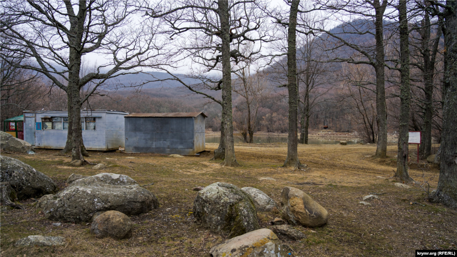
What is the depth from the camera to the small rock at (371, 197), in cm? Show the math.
Edge pixels: (362, 199), (378, 196)
Actual span across the view ≈ 35.9 cm
Span in the image = √((378 − 362)² + (199 − 196)²) = 16 px
Focal length ≈ 250 px
Depth = focal length × actual span ÷ span in the image = 250 × 35.9 ÷ 16 = 560.9 cm
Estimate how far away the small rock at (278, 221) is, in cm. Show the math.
Edge pixels: (270, 222), (285, 221)
Actual span across the view ≈ 24.6 cm
Span in the image = √((285 − 270)² + (222 − 221)²) = 15 px
Depth = focal length × actual span ÷ span in the image = 250 × 24.6 ÷ 15 = 410.0 cm
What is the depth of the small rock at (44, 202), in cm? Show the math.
Edge pixels: (50, 194), (36, 208)
Actual span across the view ≈ 34.8 cm
Span in the image = √((50 − 36)² + (208 − 194)²) = 20 px
Depth = focal length × actual span ÷ span in the image = 250 × 34.8 ÷ 20 = 435.0 cm
